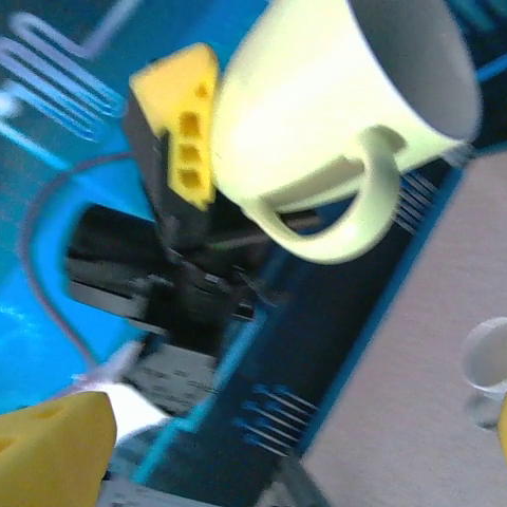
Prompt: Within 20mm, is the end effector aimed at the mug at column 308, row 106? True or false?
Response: false

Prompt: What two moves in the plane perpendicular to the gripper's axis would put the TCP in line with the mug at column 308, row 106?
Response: 1mm right, 57mm up

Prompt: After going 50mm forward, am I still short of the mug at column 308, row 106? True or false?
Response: true

